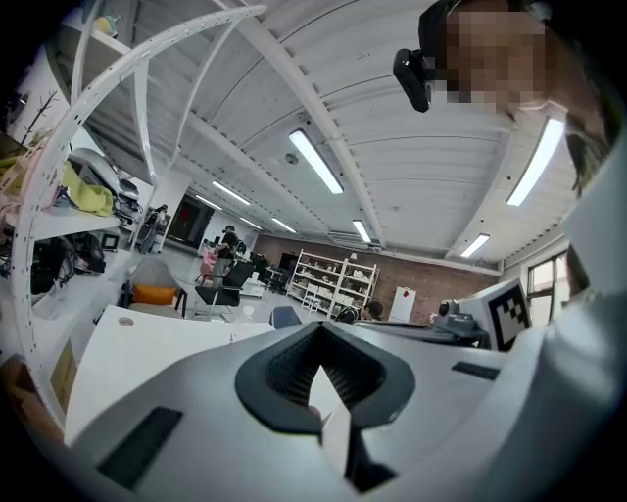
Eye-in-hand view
### Which one is less deep in the scene, the surface at [286, 188] or the surface at [218, 197]?
surface at [286, 188]

### By how much does the camera's distance to the surface at [379, 202] exceed its distance to the surface at [253, 136], in m? Digits only.
0.77

### what depth is the surface at [430, 235] at
Answer in m. Digits only.
3.17

### Depth estimate for the surface at [248, 179], please. Answer in m. Digits only.
3.50

### What's the depth to the surface at [186, 282], in m? Digits only.
2.61

